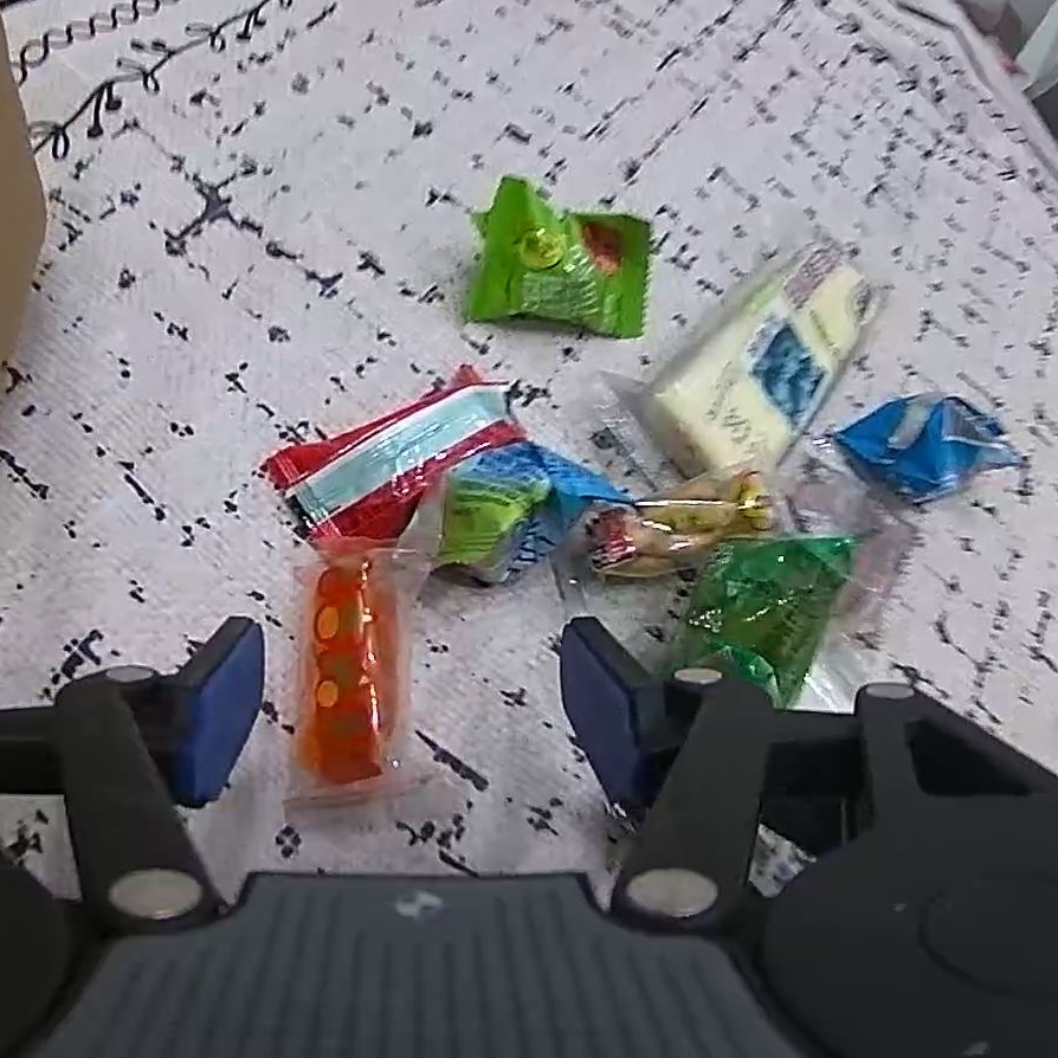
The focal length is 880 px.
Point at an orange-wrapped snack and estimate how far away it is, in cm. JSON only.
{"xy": [348, 750], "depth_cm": 17.2}
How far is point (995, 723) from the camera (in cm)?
22.5
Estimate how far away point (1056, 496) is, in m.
0.282
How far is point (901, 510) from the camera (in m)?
0.259
